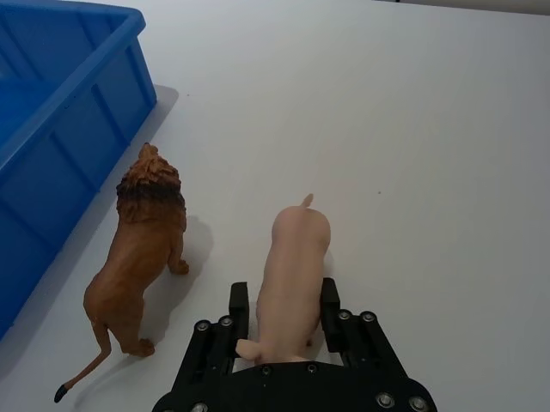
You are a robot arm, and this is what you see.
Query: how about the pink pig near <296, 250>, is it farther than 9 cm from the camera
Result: yep
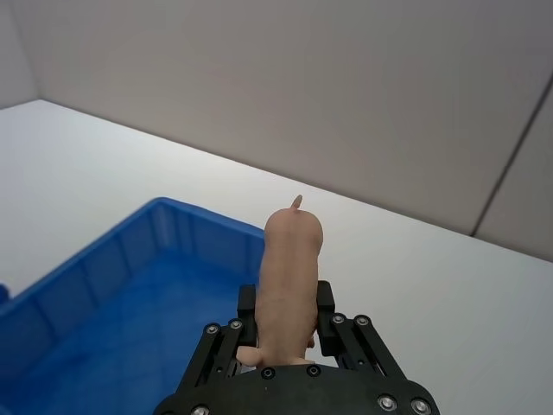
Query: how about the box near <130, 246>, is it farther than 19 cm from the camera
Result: yep
